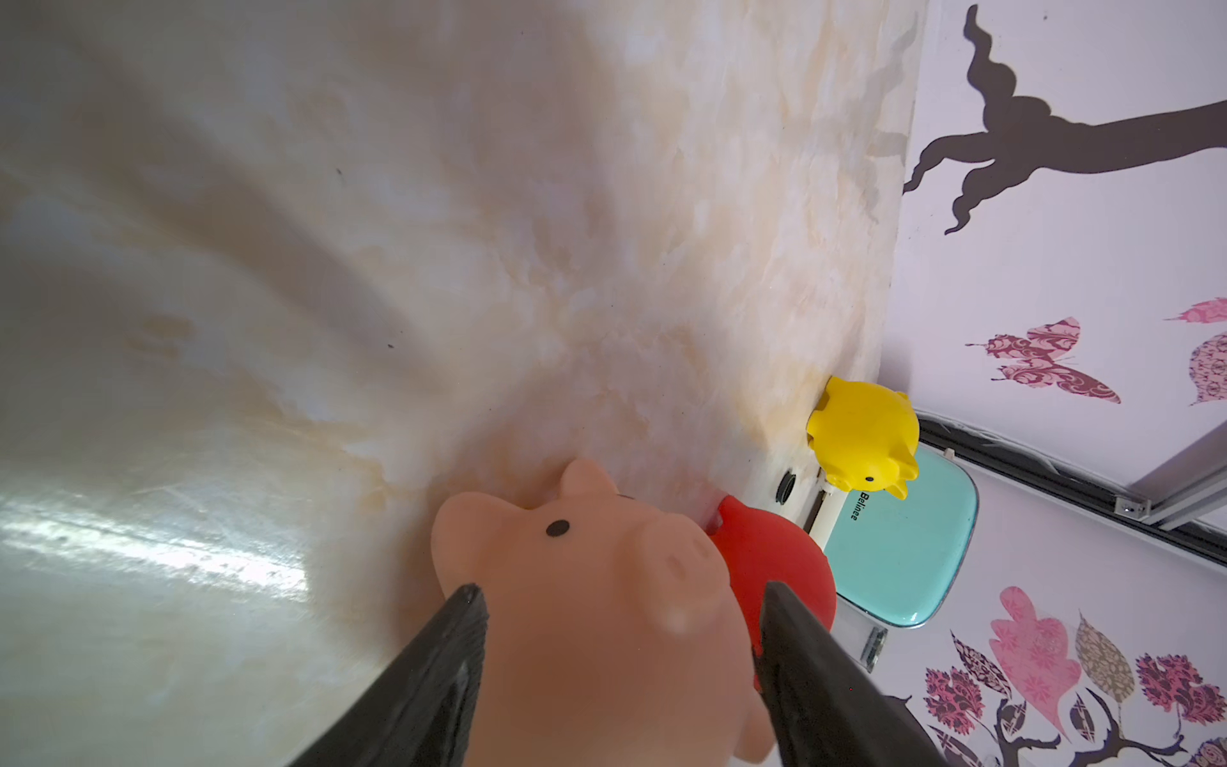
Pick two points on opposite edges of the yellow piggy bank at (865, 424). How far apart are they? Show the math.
True size ≈ 11.0 cm
Edge pixels: (856, 489), (872, 384)
Size in the image = √((872 - 856)² + (489 - 384)²) = 106 px
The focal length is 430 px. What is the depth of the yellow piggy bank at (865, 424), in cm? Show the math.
Depth = focal length · true size / size in the image = 430 · 11.0 / 106 = 44.6 cm
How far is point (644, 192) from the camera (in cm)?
17.0
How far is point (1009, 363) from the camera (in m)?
0.667
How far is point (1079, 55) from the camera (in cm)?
36.4
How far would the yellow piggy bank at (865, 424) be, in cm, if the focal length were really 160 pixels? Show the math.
Depth = focal length · true size / size in the image = 160 · 11.0 / 106 = 16.6 cm
